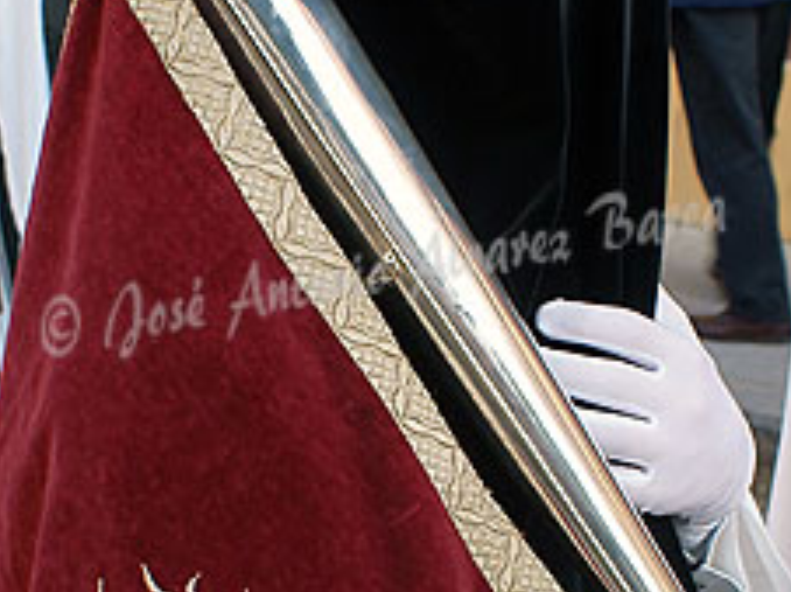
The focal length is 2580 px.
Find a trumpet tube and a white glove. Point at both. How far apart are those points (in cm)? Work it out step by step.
Trumpet tube: pixel (337, 117), depth ≈ 151.2 cm
White glove: pixel (652, 408), depth ≈ 175.5 cm
Offset across the image ≈ 26.7 cm
Depth offset = 175.5 - 151.2 = 24.3 cm
Straight-line distance = sqrt(offset across the image^2 + depth offset^2) = sqrt(26.7^2 + 24.3^2) = 36.1 cm
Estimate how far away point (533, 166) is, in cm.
168.4
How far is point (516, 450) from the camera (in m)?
1.563
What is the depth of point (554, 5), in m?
1.642
